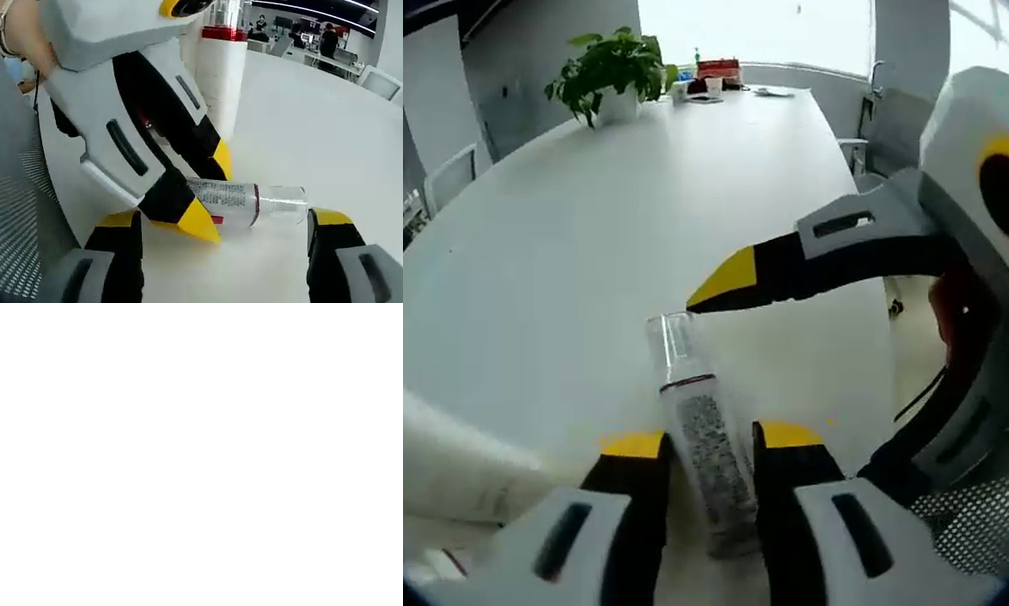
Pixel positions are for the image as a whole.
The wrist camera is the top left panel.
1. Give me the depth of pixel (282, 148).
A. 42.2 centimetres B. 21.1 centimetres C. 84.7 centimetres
B.
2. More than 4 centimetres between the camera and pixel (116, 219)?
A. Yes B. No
A.
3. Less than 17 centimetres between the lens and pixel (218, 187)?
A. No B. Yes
B.
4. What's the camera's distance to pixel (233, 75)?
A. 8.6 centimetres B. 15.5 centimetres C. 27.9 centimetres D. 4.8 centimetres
B.
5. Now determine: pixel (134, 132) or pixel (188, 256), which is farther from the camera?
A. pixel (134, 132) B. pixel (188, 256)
B.
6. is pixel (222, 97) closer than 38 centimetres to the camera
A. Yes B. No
A.
